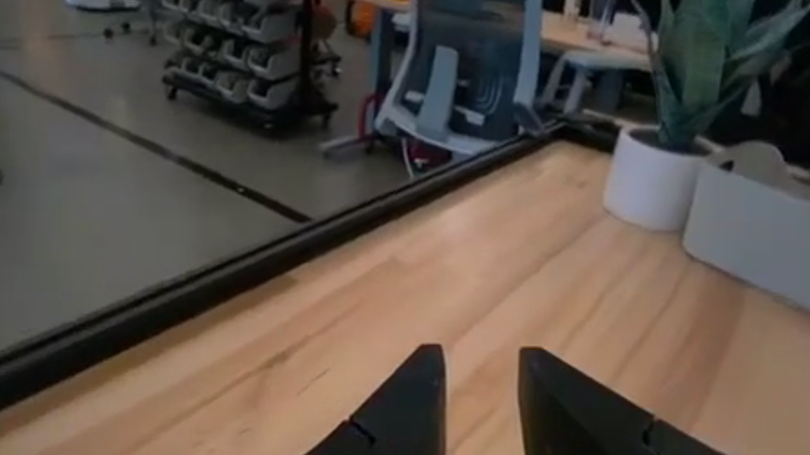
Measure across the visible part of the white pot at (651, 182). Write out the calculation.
Physical size ≈ 7.3 cm
Edges: (638, 223), (661, 149)
Size in the image = sqrt((661 - 638)^2 + (223 - 149)^2) = 77 px
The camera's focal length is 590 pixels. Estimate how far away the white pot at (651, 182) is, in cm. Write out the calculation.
Depth = focal length * physical size / size in the image = 590 * 7.3 / 77 = 55.9 cm
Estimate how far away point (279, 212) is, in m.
2.47
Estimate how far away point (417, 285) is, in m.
0.43
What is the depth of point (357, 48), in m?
4.13
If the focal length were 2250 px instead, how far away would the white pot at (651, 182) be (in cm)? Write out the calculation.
Depth = focal length * physical size / size in the image = 2250 * 7.3 / 77 = 213.3 cm
